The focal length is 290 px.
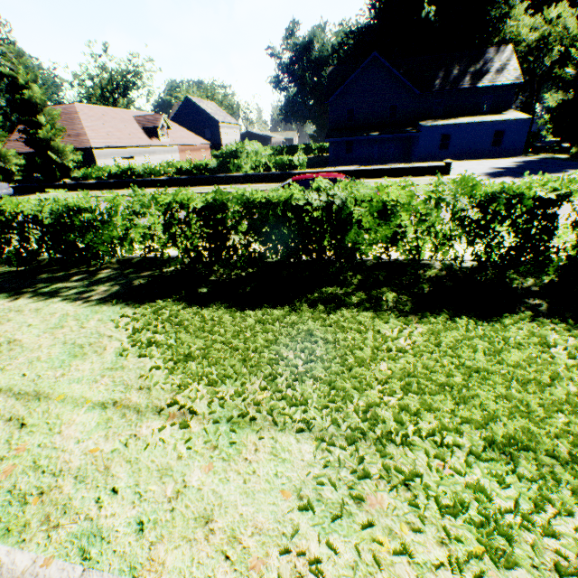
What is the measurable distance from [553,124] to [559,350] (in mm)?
33423

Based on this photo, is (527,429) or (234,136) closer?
(527,429)

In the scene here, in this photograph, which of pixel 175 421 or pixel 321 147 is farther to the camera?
pixel 321 147

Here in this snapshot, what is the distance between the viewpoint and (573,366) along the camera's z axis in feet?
11.4

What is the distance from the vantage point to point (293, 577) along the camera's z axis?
6.36 feet

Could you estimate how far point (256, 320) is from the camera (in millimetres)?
4754

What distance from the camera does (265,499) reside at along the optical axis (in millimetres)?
2375

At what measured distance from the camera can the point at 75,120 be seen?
95.5 feet

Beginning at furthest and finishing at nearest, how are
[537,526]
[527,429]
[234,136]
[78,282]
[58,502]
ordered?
[234,136] > [78,282] > [527,429] > [58,502] > [537,526]

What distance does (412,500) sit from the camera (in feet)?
7.39

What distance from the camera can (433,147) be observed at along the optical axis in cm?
3119

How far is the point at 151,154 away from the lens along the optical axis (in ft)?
115

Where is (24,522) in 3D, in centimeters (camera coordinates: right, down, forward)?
(-214, 189, 234)

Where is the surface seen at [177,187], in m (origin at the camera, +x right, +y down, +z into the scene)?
(-8.78, -8.00, 22.75)

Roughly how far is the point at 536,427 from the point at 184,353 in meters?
4.08

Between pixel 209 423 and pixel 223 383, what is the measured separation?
22.1 inches

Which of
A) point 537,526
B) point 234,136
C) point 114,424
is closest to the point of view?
point 537,526

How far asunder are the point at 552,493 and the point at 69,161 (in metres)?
33.5

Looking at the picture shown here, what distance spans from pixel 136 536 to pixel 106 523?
0.31 meters

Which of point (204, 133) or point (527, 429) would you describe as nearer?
point (527, 429)

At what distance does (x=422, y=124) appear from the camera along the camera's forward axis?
30.9m

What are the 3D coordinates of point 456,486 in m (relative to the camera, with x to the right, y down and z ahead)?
(1.38, 1.62, 2.38)

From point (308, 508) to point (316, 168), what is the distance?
33557mm
